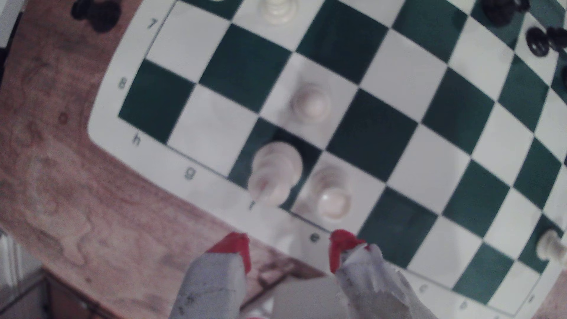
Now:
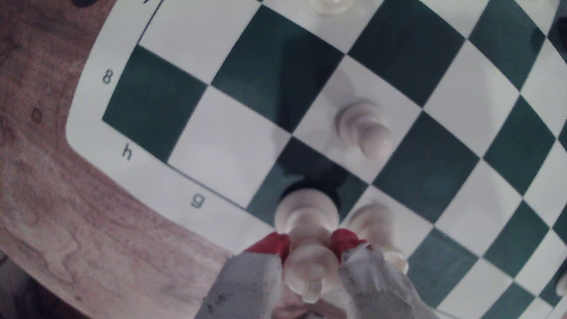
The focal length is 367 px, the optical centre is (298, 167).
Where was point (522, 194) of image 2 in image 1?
[469, 153]
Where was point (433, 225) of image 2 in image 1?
[385, 184]
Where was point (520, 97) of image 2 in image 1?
[448, 68]
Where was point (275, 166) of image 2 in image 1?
[247, 141]
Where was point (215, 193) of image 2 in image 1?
[203, 166]
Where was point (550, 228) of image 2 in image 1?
[511, 187]
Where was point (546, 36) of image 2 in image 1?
[468, 15]
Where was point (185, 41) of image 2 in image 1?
[179, 53]
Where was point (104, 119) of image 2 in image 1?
[119, 115]
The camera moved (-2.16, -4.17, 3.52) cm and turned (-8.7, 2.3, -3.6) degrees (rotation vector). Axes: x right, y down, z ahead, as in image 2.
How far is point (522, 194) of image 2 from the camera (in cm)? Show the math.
Same point in image 1: (469, 153)
Lens distortion: too large to triangulate
Depth by eye ~ 14.3 cm
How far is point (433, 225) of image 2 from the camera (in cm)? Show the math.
Same point in image 1: (385, 184)
Lens distortion: too large to triangulate
Depth by eye ~ 14.8 cm
